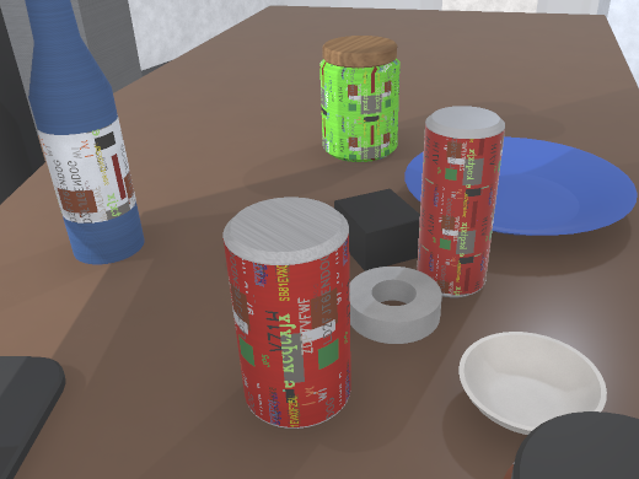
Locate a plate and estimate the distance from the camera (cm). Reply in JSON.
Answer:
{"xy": [551, 189], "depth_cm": 60.2}

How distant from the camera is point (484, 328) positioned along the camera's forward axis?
1.420 ft

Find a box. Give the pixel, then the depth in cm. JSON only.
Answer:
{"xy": [380, 229], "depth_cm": 48.3}

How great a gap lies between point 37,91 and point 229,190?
219 millimetres

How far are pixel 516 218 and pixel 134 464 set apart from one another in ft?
1.25

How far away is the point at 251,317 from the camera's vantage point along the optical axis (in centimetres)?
32.3

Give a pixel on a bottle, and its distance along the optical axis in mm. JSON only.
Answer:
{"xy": [78, 123], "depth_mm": 461}

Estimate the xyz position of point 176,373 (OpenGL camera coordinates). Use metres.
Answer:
(-0.093, -0.088, -0.406)

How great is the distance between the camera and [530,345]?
0.39 meters

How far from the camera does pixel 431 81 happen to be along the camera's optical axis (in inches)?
36.41

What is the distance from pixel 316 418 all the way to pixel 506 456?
10.8cm

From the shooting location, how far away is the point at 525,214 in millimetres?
562

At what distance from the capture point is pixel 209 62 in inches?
41.61

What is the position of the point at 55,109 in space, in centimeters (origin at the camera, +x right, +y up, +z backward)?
(-19.1, 9.4, -45.3)

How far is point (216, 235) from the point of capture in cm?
55.8

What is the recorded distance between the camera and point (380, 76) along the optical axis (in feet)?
2.07
